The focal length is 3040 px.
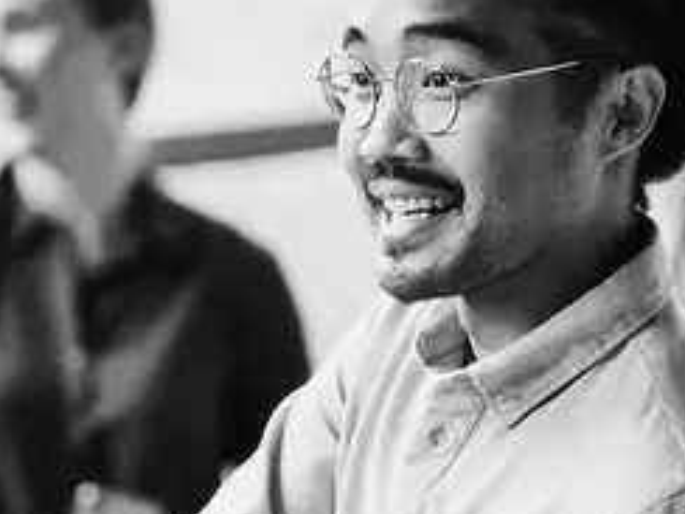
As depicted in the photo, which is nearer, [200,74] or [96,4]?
[96,4]

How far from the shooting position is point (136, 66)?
317cm

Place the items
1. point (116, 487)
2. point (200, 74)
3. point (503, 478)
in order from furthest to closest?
point (200, 74), point (116, 487), point (503, 478)

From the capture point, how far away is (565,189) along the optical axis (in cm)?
166

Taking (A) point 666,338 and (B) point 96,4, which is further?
(B) point 96,4

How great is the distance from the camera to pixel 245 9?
461cm

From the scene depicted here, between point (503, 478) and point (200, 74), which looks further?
point (200, 74)

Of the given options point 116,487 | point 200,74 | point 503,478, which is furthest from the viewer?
point 200,74

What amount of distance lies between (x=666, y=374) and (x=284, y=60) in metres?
3.11

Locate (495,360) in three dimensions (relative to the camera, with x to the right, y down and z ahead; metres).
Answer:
(0.08, 0.06, 1.66)

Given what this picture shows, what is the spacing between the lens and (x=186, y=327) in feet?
9.72

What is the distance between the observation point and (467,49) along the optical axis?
1.63 meters

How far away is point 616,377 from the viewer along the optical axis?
64.0 inches

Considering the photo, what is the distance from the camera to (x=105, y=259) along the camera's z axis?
3.01 meters

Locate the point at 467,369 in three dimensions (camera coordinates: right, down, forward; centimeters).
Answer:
(7, 6, 167)

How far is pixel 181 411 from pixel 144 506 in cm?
10

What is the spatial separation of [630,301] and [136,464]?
136cm

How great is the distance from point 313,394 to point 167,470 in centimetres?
115

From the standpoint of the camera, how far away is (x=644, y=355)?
1.62m

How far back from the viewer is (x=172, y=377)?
2.95 metres

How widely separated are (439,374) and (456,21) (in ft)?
0.67

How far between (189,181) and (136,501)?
1.58 metres

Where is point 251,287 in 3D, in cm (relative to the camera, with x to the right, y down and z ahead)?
(-9, 3, 298)
